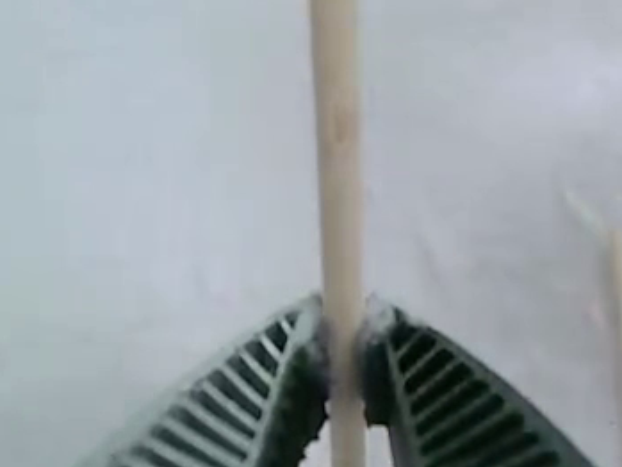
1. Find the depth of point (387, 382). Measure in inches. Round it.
5 in
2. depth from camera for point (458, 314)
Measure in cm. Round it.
24 cm
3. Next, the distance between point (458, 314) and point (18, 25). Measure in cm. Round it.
22 cm
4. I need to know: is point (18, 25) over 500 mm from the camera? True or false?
False
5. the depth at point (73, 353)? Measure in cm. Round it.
26 cm
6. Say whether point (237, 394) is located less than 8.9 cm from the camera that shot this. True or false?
False
